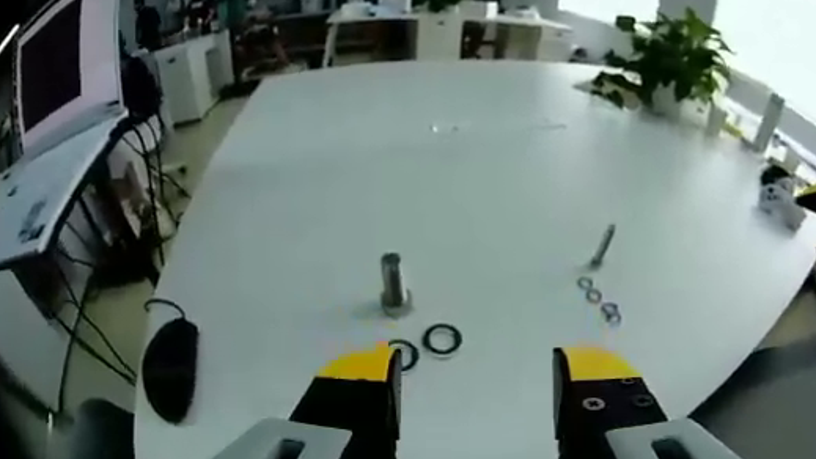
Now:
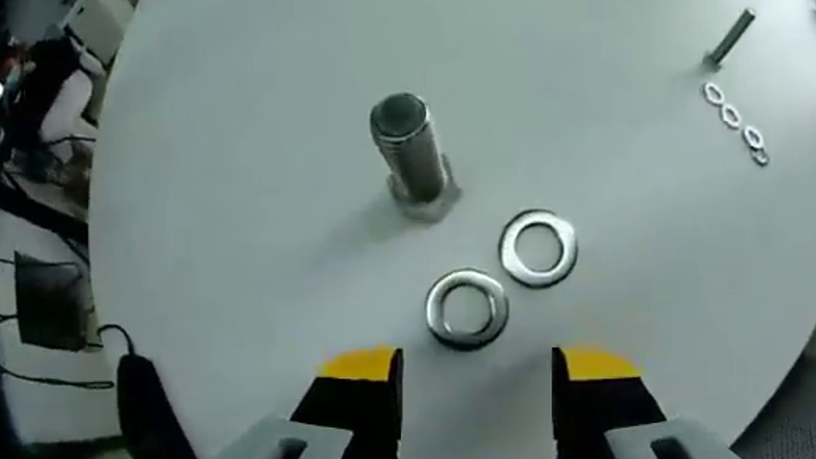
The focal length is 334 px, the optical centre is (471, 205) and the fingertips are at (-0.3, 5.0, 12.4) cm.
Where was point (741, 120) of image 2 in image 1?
[603, 298]
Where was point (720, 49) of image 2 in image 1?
[597, 255]
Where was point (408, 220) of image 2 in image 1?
[385, 314]
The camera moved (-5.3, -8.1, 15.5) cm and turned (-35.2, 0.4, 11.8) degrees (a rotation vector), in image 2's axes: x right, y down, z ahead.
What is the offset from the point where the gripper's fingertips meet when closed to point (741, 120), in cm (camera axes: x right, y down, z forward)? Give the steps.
Same point in image 1: (603, 298)
Lens distortion: too large to triangulate
Estimated depth: about 18.2 cm
Right of the camera: about 20.1 cm
Down from the camera: about -6.3 cm
Offset = (right, down, depth) - fingertips = (20.1, -6.3, 18.2) - (-0.3, 5.0, 12.4) = (20.4, -11.3, 5.8) cm
Between the fingers? no
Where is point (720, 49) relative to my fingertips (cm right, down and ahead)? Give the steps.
Same point in image 1: (597, 255)
Lens distortion: too large to triangulate
Estimated depth: about 17.3 cm
Right of the camera: about 18.2 cm
Down from the camera: about -11.4 cm
Offset = (right, down, depth) - fingertips = (18.2, -11.4, 17.3) - (-0.3, 5.0, 12.4) = (18.5, -16.4, 4.9) cm
Between the fingers? no
